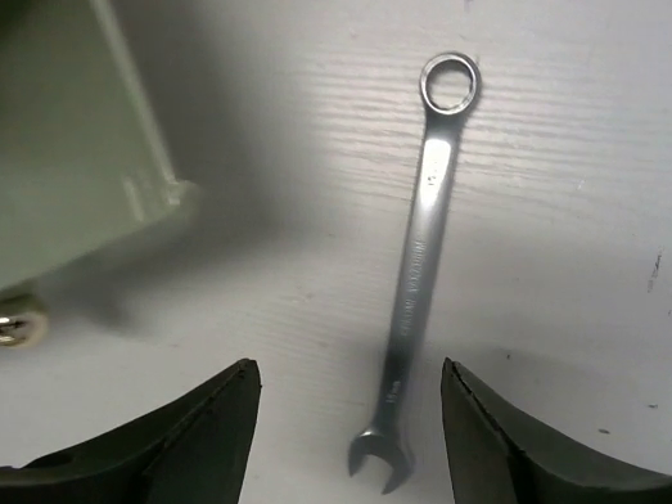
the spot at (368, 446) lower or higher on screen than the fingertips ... lower
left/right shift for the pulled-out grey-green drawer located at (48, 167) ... left 15.1 centimeters
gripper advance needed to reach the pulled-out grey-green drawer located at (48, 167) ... 12.6 centimeters
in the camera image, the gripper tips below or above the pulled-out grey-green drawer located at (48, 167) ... below
